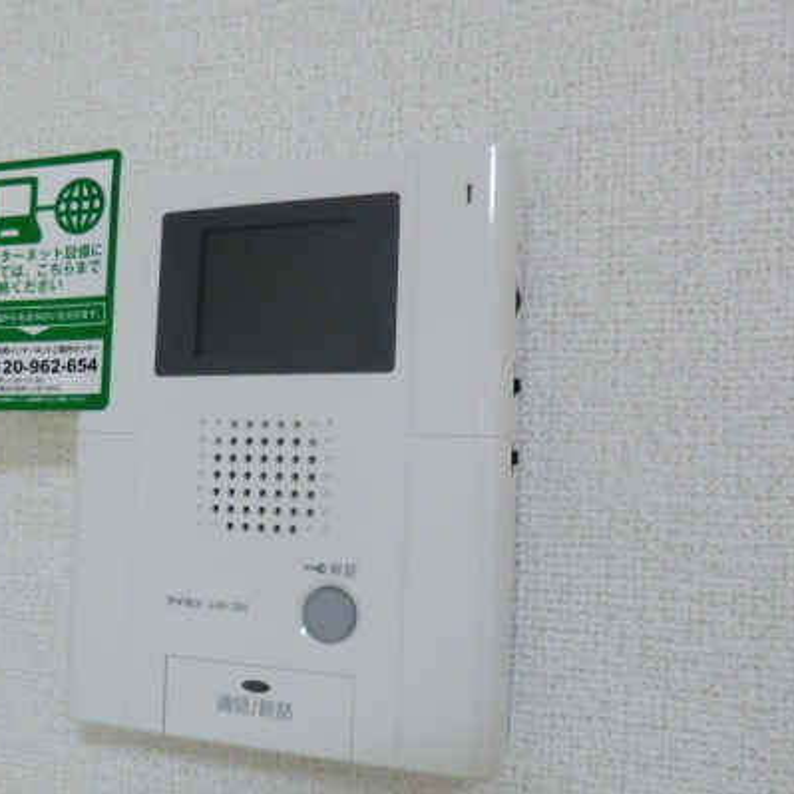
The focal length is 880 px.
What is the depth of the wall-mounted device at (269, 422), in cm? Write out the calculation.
Endpoints: (300, 166), (300, 757)
Physical size ≈ 22.6 cm
Size in the image = 757 − 166 = 591 px
Depth = focal length × physical size ÷ size in the image = 880 × 22.6 ÷ 591 = 33.7 cm
